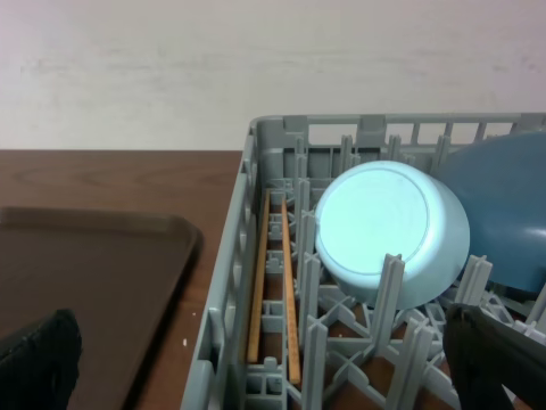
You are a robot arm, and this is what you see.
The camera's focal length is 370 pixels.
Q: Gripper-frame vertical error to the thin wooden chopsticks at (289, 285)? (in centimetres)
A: 12.4 cm down
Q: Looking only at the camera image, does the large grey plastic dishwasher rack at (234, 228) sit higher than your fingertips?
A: yes
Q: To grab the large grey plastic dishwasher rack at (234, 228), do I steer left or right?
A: left
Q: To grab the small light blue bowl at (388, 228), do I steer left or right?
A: right
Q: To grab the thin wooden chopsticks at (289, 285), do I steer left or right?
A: right
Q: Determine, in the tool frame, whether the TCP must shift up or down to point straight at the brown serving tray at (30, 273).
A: down
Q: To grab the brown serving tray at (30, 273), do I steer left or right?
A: left
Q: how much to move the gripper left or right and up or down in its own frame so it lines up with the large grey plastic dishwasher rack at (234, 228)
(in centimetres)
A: 1.4 cm left and 5.0 cm down
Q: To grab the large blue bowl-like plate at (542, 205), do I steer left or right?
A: right
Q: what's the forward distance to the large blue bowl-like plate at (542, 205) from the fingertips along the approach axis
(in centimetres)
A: approx. 17.1 cm
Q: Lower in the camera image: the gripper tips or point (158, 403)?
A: point (158, 403)
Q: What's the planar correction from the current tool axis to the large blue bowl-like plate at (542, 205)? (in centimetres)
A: 20.9 cm right and 4.1 cm down
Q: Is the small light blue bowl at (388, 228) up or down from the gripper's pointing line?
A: down
